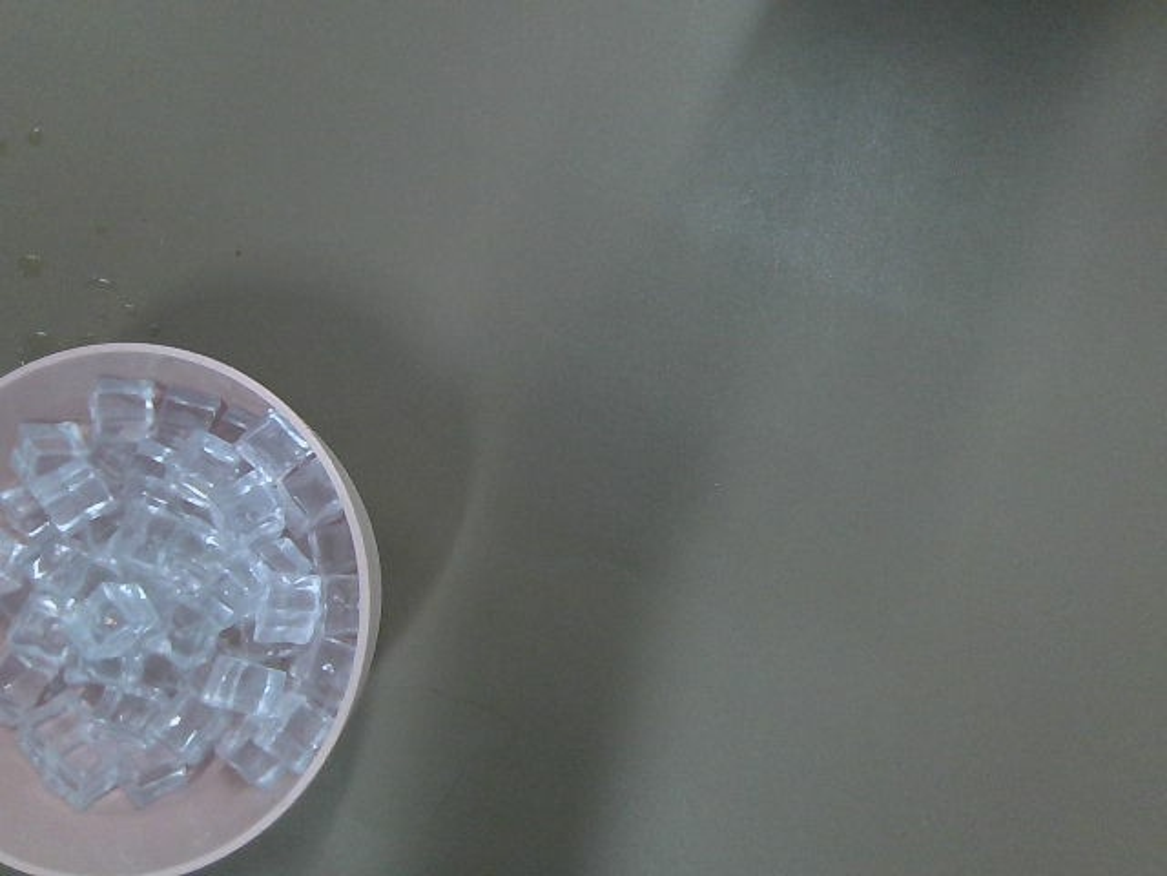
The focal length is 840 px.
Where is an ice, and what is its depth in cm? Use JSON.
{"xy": [268, 446], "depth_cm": 33.3}
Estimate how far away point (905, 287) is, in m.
0.393
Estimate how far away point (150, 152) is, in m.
0.432
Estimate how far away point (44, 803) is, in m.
0.338
